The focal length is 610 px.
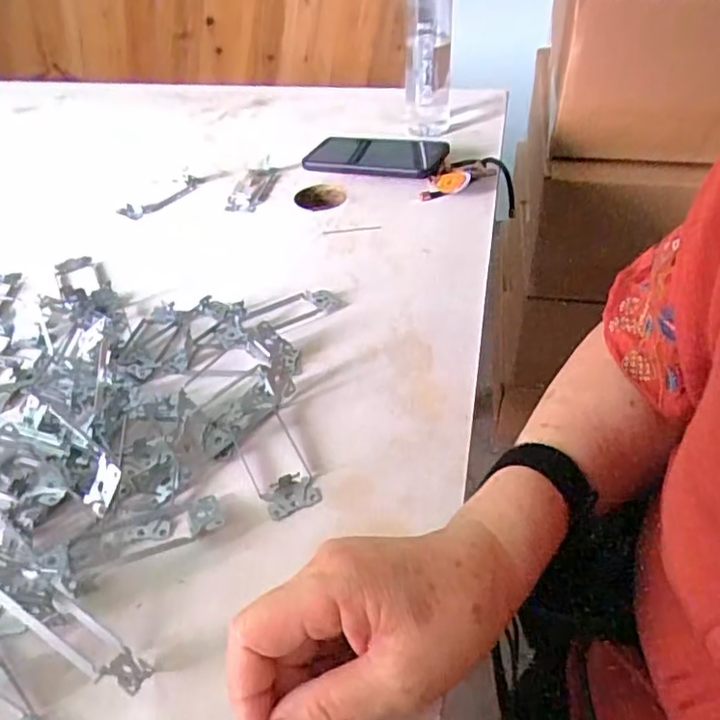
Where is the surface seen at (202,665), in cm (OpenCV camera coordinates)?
(-8.2, 16.0, 31.7)

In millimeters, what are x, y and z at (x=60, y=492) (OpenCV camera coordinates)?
(-183, 81, 369)

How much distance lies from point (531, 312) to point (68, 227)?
29.93 inches

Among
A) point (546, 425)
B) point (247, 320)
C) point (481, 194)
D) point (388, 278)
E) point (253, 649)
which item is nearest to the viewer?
point (253, 649)

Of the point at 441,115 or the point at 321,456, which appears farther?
the point at 441,115

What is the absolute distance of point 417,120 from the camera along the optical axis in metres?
0.759

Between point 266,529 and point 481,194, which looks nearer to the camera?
point 266,529

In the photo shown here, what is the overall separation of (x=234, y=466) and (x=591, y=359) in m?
0.242

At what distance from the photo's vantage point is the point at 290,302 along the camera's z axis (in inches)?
20.86

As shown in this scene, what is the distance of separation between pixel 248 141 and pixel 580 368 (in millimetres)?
682

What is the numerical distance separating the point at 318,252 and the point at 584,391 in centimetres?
32.1

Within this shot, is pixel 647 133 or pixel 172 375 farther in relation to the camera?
pixel 647 133

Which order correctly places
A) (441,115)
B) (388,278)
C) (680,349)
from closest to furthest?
(680,349) → (388,278) → (441,115)

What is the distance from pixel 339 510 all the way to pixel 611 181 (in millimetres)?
657

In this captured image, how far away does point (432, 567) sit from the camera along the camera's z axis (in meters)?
0.269

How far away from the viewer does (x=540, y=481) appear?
0.314 m

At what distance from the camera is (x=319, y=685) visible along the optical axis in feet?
0.846

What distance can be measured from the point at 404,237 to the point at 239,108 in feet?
1.291

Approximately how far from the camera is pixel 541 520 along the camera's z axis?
0.984ft

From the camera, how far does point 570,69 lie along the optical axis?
788mm

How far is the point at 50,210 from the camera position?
95.6cm

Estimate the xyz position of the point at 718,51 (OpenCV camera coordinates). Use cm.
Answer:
(51.9, -44.6, 87.7)

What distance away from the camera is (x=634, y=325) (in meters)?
0.360
